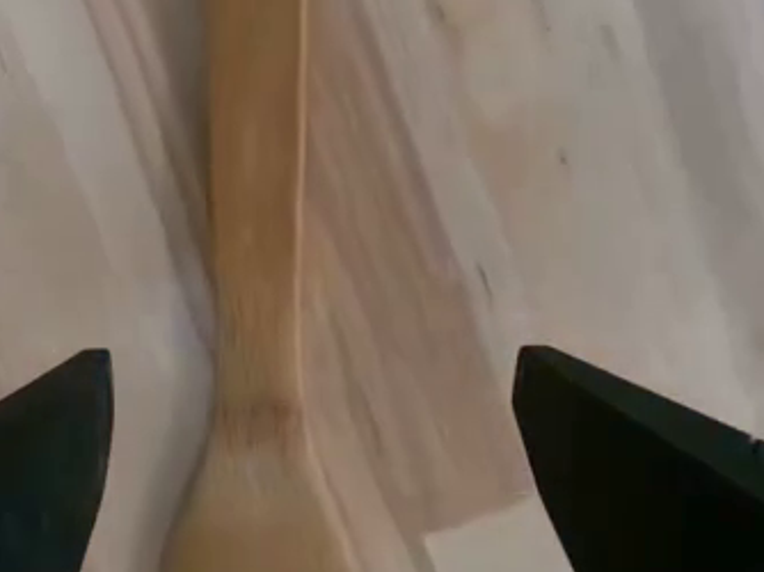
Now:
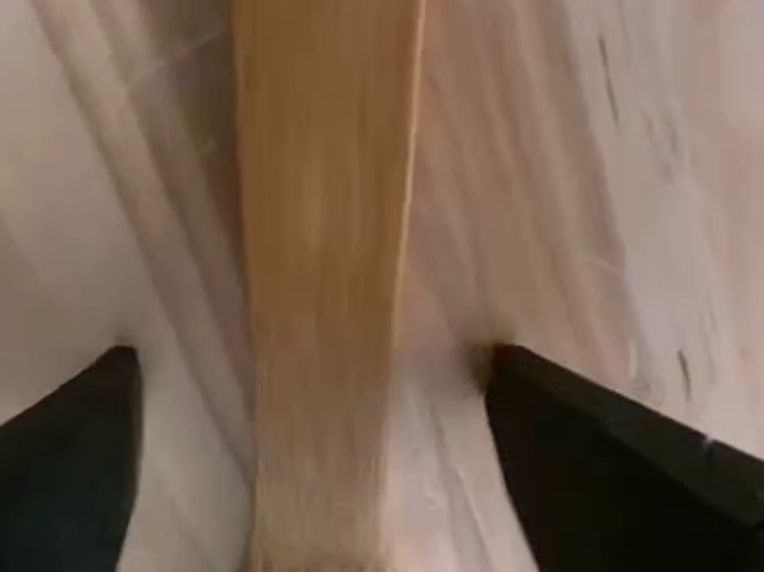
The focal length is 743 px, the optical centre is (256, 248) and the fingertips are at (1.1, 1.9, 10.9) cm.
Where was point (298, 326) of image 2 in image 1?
[242, 232]
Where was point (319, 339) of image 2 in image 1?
[254, 231]
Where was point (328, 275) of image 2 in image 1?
[259, 200]
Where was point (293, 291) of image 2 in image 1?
[239, 207]
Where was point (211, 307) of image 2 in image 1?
[185, 206]
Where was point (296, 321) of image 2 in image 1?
[241, 229]
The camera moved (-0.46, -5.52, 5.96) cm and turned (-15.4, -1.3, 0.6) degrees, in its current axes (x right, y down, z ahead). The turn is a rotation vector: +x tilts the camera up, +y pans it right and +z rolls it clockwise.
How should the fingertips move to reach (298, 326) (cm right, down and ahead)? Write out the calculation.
Match in image 1: (242, 232)
Lens distortion: small
With the camera's turn undone = (242, 232) rotated by (15.4, 1.3, -0.6) degrees = (257, 26)
Disparity in y = 26 - 326 = -300 px
Pixels from centre = 26 - 248 = -222 px
Depth = (focal length * move down - pixels from centre * move ahead) / disparity = (743 * (-5.52) - (-222) * 5.96) / (-300) = (-4101.36 - (-1323.12)) / (-300) = -2778.24 / (-300) = 9.3 cm
Right of the camera = (x - centre x) * depth / focal length = (298 - 256) * 9.3 / 743 = 0.5 cm
Down from the camera = (y - centre y) * depth / focal length = (326 - 248) * 9.3 / 743 = 1.0 cm
Offset = (right, down, depth) - fingertips = (0.5, 1.0, 9.3) - (1.1, 1.9, 10.9) = (-0.6, -0.9, -1.6) cm
Between the fingers? maybe
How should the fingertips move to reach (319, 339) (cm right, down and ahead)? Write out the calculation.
Match in image 1: (254, 231)
Lens distortion: small
With the camera's turn undone = (254, 231) rotated by (15.4, 1.3, -0.6) degrees = (270, 25)
Disparity in y = 25 - 339 = -314 px
Pixels from centre = 25 - 248 = -223 px
Depth = (focal length * move down - pixels from centre * move ahead) / disparity = (743 * (-5.52) - (-223) * 5.96) / (-314) = (-4101.36 - (-1329.08)) / (-314) = -2772.28 / (-314) = 8.8 cm
Right of the camera = (x - centre x) * depth / focal length = (319 - 256) * 8.8 / 743 = 0.7 cm
Down from the camera = (y - centre y) * depth / focal length = (339 - 248) * 8.8 / 743 = 1.1 cm
Offset = (right, down, depth) - fingertips = (0.7, 1.1, 8.8) - (1.1, 1.9, 10.9) = (-0.4, -0.8, -2.1) cm
Between the fingers? maybe
